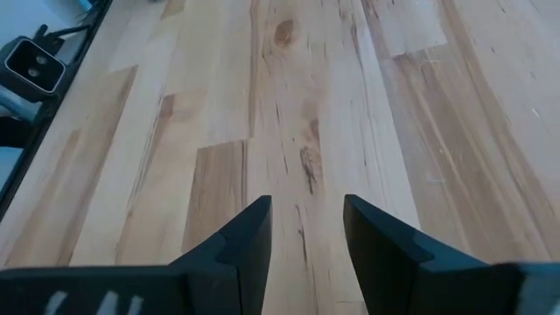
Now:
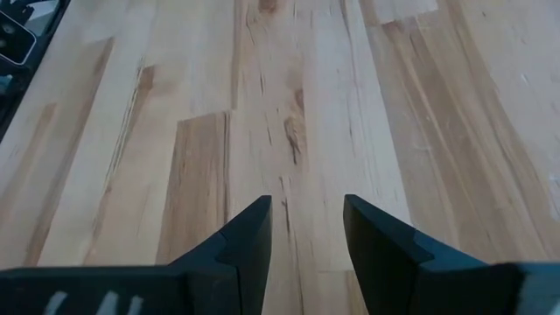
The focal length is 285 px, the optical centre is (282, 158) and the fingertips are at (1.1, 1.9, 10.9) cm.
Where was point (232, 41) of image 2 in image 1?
[249, 72]
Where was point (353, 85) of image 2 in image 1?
[367, 116]
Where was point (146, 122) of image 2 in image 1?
[166, 149]
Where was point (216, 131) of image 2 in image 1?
[234, 159]
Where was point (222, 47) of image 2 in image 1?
[240, 78]
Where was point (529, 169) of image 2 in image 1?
[545, 203]
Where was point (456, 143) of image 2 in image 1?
[469, 177]
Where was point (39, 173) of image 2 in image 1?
[64, 198]
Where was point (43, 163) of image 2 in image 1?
[68, 188]
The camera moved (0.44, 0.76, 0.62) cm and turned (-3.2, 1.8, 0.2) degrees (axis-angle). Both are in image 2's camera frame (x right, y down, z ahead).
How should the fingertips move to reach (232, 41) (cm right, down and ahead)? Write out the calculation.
Same point in image 1: (249, 72)
Lens distortion: small
Corrected for the turn = (249, 72) rotated by (3.2, -1.8, -0.2) degrees = (239, 54)
Disparity in y = 54 - 41 = 13 px
Pixels from centre = 54 - 158 = -104 px
Depth = (focal length * move down - pixels from centre * move ahead) / disparity = (285 * 0.76 - (-104) * 0.62) / 13 = (216.6 - (-64.48)) / 13 = 281.08 / 13 = 21.6 cm
Right of the camera = (x - centre x) * depth / focal length = (232 - 282) * 21.6 / 285 = -3.8 cm
Down from the camera = (y - centre y) * depth / focal length = (41 - 158) * 21.6 / 285 = -8.9 cm
From the fingertips = (right, down, depth) - fingertips = (-3.8, -8.9, 21.6) - (1.1, 1.9, 10.9) = (-4.9, -10.8, 10.7) cm
Is that point where the fingertips would close? no
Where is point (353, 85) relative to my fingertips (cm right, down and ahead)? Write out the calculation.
Same point in image 1: (367, 116)
Lens distortion: small
Corrected for the turn = (367, 116) rotated by (3.2, -1.8, -0.2) degrees = (358, 100)
Disparity in y = 100 - 85 = 15 px
Pixels from centre = 100 - 158 = -58 px
Depth = (focal length * move down - pixels from centre * move ahead) / disparity = (285 * 0.76 - (-58) * 0.62) / 15 = (216.6 - (-35.96)) / 15 = 252.56 / 15 = 16.8 cm
Right of the camera = (x - centre x) * depth / focal length = (353 - 282) * 16.8 / 285 = 4.2 cm
Down from the camera = (y - centre y) * depth / focal length = (85 - 158) * 16.8 / 285 = -4.3 cm
From the fingertips = (right, down, depth) - fingertips = (4.2, -4.3, 16.8) - (1.1, 1.9, 10.9) = (3.1, -6.2, 5.9) cm
Is that point where the fingertips would close? no
